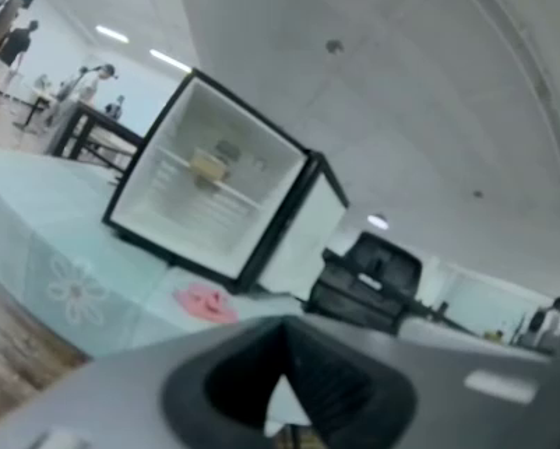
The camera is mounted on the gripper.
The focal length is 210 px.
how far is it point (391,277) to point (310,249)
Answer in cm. approximately 33.4 cm
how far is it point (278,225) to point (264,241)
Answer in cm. approximately 5.9 cm
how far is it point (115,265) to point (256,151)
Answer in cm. approximately 57.7 cm
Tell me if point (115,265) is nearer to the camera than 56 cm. yes
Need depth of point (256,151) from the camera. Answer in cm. approximately 74.8 cm
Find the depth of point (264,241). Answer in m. approximately 0.595 m
